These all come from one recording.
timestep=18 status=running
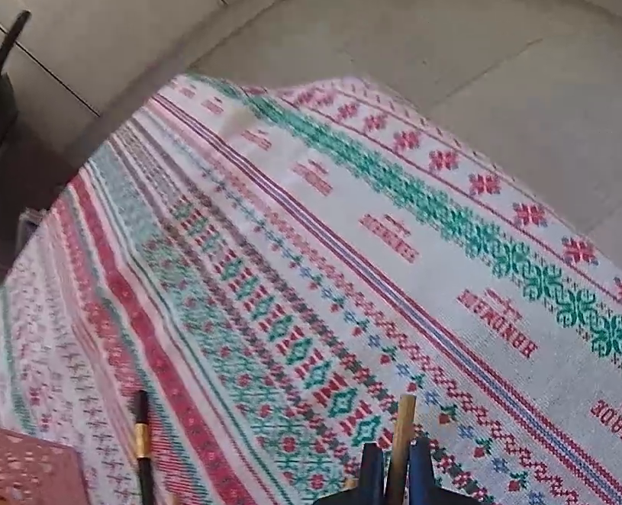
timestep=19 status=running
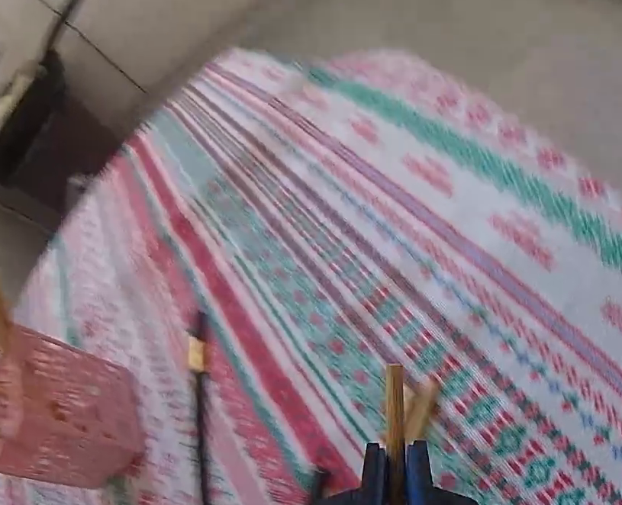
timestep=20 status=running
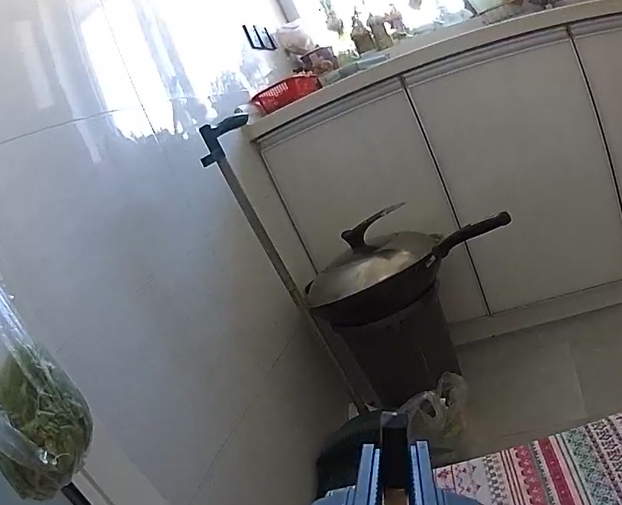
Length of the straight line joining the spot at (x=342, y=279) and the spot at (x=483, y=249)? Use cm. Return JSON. {"result_cm": 39.8}
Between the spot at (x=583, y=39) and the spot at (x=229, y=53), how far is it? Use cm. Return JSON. {"result_cm": 91.2}
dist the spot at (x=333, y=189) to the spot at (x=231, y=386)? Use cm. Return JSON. {"result_cm": 56.7}
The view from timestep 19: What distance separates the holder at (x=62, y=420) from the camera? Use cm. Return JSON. {"result_cm": 24.6}
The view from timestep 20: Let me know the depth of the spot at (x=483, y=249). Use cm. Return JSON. {"result_cm": 111.4}
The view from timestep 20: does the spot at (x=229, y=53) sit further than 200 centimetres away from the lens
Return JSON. {"result": false}
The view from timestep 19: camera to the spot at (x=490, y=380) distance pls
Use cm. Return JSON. {"result_cm": 18.6}
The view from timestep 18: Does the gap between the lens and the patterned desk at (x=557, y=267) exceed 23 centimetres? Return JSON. {"result": false}
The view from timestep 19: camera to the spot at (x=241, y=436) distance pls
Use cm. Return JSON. {"result_cm": 24.6}
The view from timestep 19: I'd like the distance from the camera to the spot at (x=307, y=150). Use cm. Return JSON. {"result_cm": 33.3}
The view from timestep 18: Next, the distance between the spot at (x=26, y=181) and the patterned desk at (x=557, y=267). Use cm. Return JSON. {"result_cm": 98.0}
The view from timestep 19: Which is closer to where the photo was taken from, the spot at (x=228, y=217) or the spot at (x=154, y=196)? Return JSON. {"result": "spot at (x=228, y=217)"}
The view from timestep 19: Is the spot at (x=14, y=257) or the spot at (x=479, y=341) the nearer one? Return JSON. {"result": "spot at (x=479, y=341)"}
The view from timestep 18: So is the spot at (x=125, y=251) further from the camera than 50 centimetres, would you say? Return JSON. {"result": false}
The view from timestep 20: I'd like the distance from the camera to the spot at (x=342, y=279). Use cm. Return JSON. {"result_cm": 95.7}
